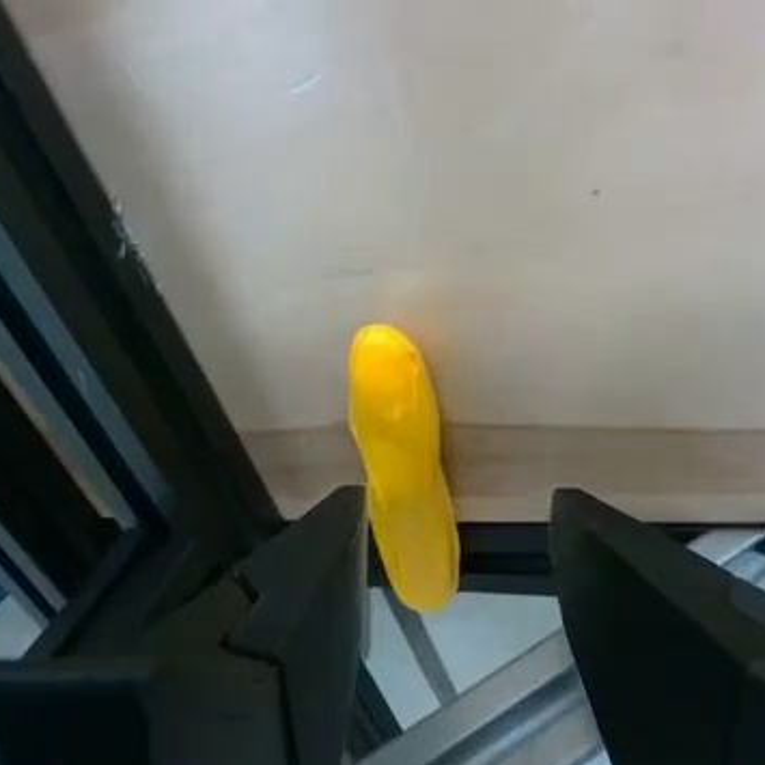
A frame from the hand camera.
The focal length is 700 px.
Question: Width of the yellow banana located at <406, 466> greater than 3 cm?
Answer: Nope.

